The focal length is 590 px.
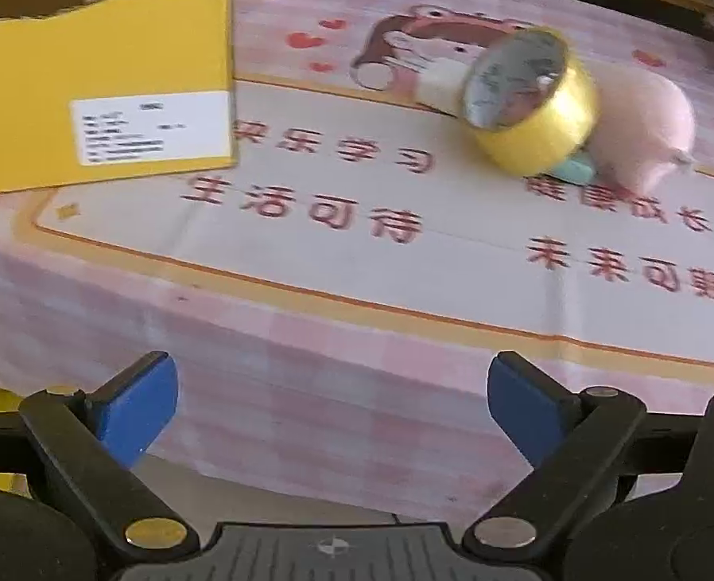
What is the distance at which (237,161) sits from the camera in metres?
0.342

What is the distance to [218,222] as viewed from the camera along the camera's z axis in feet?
1.025

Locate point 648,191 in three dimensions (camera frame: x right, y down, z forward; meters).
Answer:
(0.191, -0.060, 0.351)

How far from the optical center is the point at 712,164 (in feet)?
1.337

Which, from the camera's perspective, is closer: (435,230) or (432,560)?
(432,560)

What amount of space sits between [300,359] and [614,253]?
0.192 m

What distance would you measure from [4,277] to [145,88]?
134 millimetres

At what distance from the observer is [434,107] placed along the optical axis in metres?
0.408

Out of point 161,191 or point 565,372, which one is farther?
point 161,191

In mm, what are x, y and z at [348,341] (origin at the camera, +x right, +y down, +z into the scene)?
(-4, 23, 270)

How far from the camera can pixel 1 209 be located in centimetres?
30.2

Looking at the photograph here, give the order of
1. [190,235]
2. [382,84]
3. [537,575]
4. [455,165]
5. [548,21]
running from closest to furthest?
[537,575] < [190,235] < [455,165] < [382,84] < [548,21]

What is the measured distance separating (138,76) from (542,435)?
0.269 meters

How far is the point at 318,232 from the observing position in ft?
1.036

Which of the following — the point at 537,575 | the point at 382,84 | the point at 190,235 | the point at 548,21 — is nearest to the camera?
the point at 537,575

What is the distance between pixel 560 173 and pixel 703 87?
0.302m

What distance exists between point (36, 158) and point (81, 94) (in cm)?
5.2

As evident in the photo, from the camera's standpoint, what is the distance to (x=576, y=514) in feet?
0.213

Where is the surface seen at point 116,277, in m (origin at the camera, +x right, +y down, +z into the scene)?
(-0.120, -0.005, 0.280)

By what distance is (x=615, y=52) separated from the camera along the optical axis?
53.6 centimetres

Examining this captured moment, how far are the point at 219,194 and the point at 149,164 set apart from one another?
0.046 metres

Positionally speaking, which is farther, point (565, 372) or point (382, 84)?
point (382, 84)

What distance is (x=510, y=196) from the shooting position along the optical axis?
1.154 ft
